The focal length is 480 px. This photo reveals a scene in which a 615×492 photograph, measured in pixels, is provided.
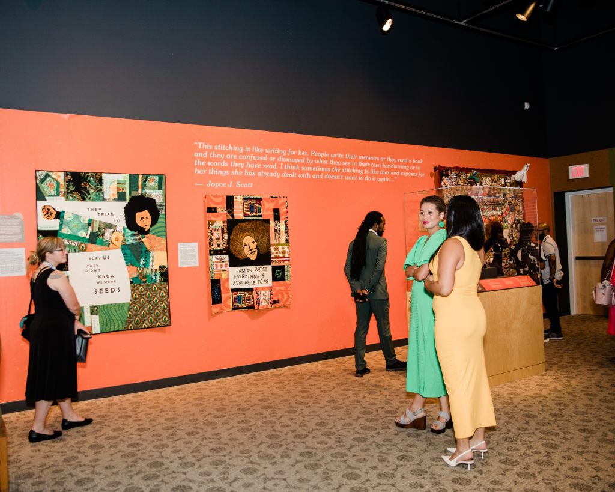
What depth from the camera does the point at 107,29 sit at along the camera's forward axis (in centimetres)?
484

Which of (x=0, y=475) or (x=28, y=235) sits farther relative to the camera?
(x=28, y=235)

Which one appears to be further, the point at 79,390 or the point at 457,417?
the point at 79,390

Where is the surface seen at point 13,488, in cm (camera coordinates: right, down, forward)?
(-180, 149, 293)

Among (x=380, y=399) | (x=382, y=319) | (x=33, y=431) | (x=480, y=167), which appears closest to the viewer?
(x=33, y=431)

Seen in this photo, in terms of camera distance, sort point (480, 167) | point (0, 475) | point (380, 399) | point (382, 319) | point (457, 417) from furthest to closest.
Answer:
point (480, 167), point (382, 319), point (380, 399), point (457, 417), point (0, 475)

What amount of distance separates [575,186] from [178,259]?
700 centimetres

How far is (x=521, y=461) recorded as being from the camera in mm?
3059

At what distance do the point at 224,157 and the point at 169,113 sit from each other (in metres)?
0.74

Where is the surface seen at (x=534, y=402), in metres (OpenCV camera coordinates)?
(1.99, 1.37, 4.18)

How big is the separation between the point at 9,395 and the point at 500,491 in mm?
4154

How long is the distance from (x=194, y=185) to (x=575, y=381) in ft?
14.4

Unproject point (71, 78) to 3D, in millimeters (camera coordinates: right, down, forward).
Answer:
(-2309, -1642, 4676)

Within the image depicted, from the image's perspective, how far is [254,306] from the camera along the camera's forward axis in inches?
216

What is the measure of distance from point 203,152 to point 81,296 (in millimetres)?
1961

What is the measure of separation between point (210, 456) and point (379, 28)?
587 cm

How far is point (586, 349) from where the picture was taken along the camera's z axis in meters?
6.00

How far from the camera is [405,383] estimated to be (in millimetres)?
4945

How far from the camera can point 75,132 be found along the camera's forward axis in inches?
183

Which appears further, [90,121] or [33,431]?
[90,121]

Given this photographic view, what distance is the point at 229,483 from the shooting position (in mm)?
2910

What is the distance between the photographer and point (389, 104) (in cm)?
676

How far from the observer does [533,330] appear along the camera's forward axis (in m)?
4.97
